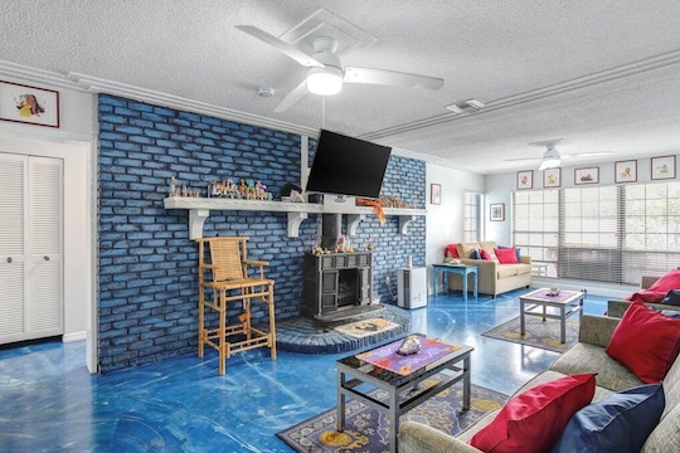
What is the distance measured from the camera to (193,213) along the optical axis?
148 inches

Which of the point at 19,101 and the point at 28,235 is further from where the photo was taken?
the point at 28,235

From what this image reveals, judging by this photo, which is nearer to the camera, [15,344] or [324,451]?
[324,451]

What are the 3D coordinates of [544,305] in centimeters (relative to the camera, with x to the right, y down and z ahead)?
(225, 87, 421)

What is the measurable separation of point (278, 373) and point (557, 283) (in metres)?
6.28

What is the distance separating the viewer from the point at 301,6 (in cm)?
205

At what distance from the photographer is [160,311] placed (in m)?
3.63

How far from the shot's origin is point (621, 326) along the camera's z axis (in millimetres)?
2457

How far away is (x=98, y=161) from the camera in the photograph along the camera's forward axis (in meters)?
3.28

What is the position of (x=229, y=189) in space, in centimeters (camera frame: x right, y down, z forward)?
(-115, -39, 396)

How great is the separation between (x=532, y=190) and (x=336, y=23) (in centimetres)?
676

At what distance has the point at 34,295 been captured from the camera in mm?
4096

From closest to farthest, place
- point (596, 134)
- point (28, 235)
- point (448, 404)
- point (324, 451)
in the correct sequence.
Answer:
point (324, 451) → point (448, 404) → point (28, 235) → point (596, 134)

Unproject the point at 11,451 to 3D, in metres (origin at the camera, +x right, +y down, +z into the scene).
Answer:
(-1.92, 1.31, 2.21)

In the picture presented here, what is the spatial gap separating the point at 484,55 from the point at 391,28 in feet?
2.67

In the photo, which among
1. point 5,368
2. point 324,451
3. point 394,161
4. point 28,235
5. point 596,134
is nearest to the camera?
point 324,451

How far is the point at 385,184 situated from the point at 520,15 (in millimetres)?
3919

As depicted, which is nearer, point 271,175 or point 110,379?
point 110,379

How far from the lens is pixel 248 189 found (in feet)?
13.5

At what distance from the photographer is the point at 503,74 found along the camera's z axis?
3.02m

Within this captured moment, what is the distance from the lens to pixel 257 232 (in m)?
4.39

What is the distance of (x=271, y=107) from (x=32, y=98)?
1.94 m

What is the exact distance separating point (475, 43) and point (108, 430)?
11.3ft
